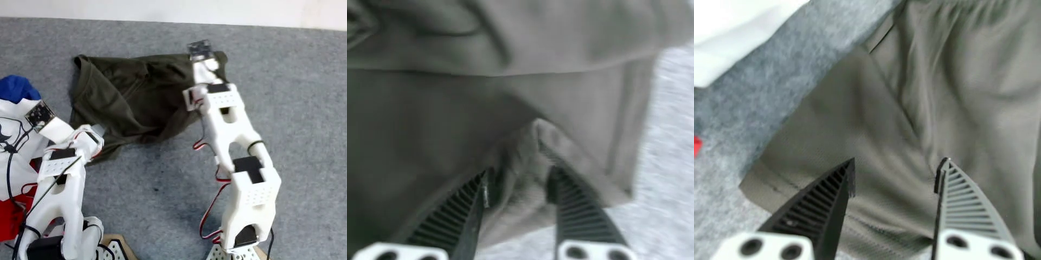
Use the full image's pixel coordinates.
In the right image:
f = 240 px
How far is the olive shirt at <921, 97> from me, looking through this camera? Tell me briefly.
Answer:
That's 159 mm.
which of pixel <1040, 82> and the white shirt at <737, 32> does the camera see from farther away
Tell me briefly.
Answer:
Pixel <1040, 82> is further.
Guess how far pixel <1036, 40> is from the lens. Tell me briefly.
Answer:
About 187 mm.
